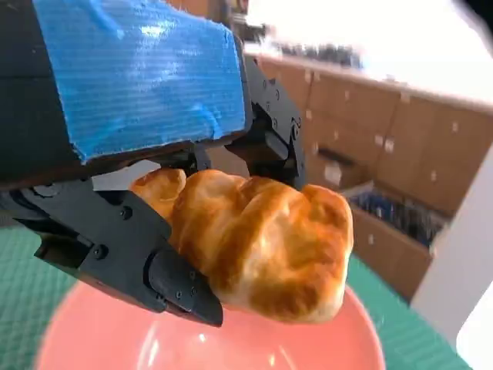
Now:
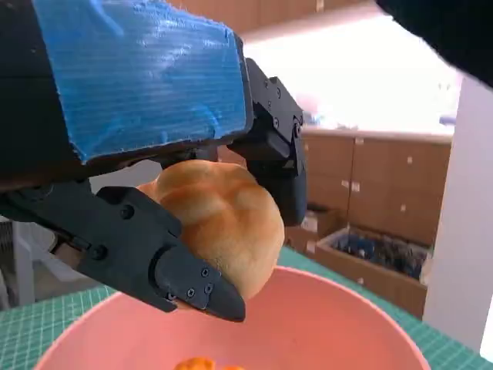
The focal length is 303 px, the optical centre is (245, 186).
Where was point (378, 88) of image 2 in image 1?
[442, 38]
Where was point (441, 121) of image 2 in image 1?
out of view
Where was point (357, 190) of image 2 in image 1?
[390, 149]
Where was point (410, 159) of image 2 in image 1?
[455, 126]
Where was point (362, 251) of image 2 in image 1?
[379, 210]
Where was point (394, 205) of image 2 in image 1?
[425, 170]
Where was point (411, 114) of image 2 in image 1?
[472, 75]
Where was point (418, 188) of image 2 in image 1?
[455, 158]
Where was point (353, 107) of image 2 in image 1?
[408, 57]
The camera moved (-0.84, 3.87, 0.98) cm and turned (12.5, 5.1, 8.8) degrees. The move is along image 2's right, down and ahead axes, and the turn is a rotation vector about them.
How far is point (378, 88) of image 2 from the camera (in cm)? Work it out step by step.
Match in image 1: (442, 38)
Lens distortion: small
Corrected for the turn = (442, 38) rotated by (-12.5, -5.1, -8.8) degrees = (375, 95)
Shift in y = 95 - 88 = 7 px, too small to triangulate
Estimated depth ~ 176.7 cm
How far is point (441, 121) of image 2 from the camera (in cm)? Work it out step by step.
Match in image 1: out of view, so can't triangulate
Estimated depth ~ 157.3 cm
